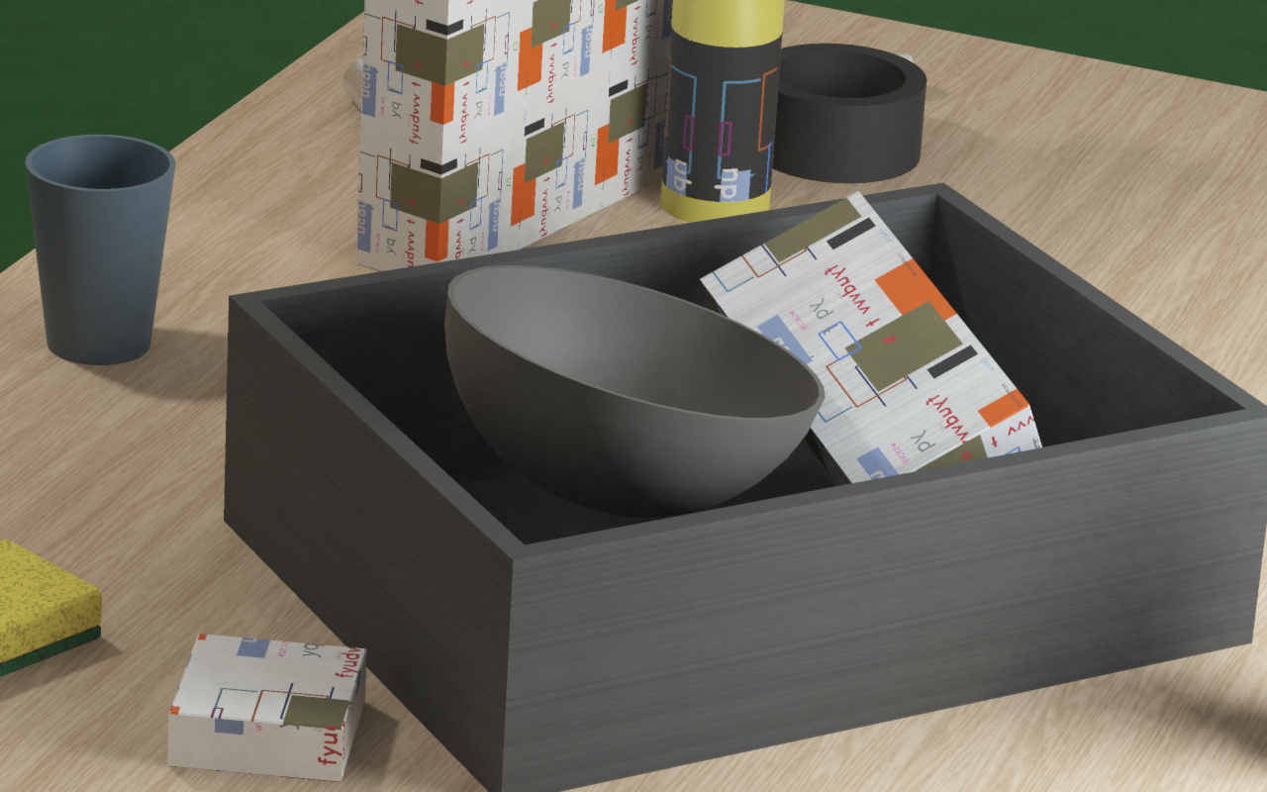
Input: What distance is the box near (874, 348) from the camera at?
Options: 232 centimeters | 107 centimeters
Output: 232 centimeters
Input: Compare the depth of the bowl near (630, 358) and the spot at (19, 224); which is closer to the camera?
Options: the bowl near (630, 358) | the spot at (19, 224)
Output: the bowl near (630, 358)
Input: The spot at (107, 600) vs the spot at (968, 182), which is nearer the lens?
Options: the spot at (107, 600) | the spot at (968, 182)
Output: the spot at (107, 600)
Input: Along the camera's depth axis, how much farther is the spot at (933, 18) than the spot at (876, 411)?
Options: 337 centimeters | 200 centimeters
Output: 337 centimeters
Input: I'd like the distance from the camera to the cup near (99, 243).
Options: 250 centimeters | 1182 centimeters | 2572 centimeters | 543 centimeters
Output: 250 centimeters
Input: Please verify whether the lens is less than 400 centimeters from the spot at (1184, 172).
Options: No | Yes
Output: Yes
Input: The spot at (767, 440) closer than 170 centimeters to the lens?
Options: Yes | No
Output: No
